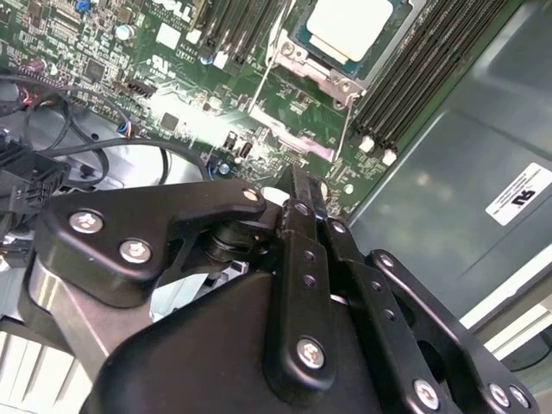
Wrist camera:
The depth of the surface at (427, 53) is 22.9 cm.
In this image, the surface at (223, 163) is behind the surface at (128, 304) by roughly 20.2 cm.
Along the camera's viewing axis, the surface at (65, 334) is 6.9 cm out.
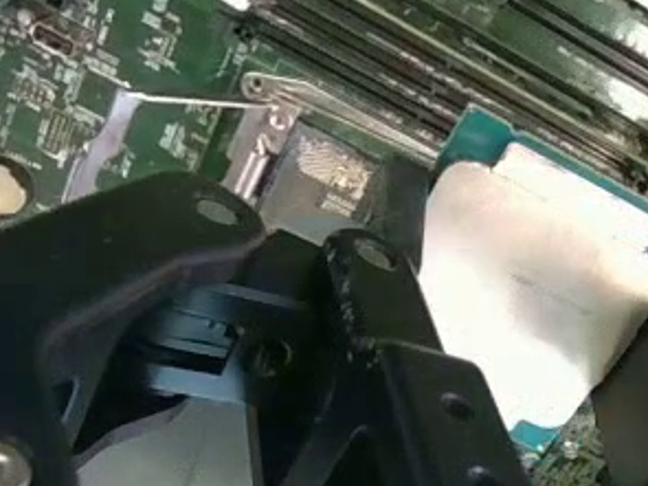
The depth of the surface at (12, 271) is 8.6 cm.
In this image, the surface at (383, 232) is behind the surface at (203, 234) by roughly 2.4 cm.
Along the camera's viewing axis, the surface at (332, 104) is 30.6 cm out.
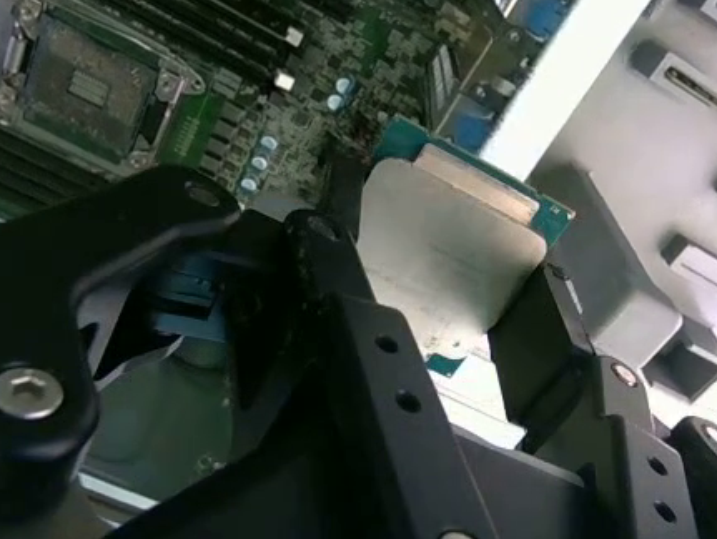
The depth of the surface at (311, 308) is 9.2 cm.
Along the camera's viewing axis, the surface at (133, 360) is 10.1 cm out.
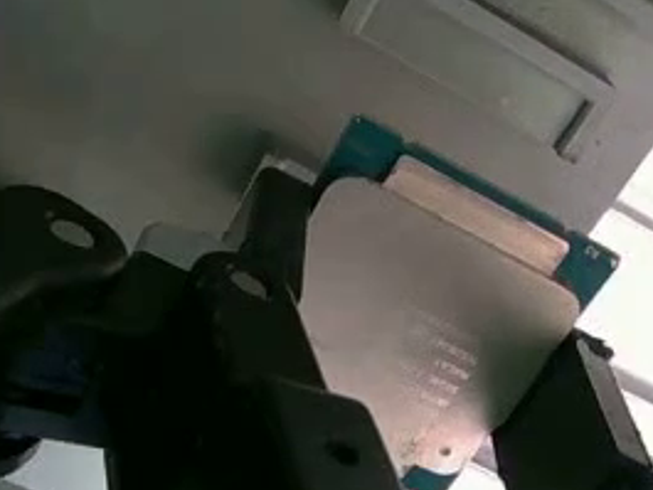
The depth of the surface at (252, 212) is 13.7 cm.
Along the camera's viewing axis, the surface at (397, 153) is 13.5 cm out.
